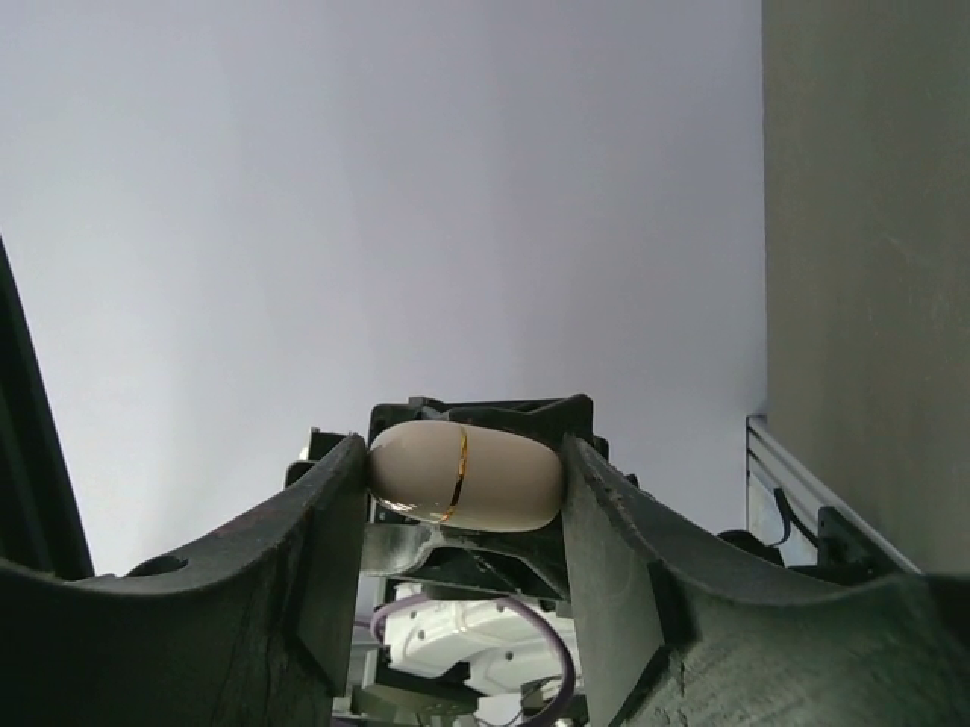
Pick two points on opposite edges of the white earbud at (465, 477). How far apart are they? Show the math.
True size ≈ 2.2 cm
Endpoints: (457, 525), (474, 427)
Size in the image = √((474 − 457)² + (525 − 427)²) = 99 px
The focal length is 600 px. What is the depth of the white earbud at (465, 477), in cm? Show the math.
Depth = focal length × true size / size in the image = 600 × 2.2 / 99 = 13.3 cm
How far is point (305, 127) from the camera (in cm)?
68.2
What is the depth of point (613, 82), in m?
0.65
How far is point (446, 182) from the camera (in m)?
0.69
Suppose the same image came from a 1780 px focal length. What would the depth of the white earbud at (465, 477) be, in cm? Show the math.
Depth = focal length × true size / size in the image = 1780 × 2.2 / 99 = 39.6 cm
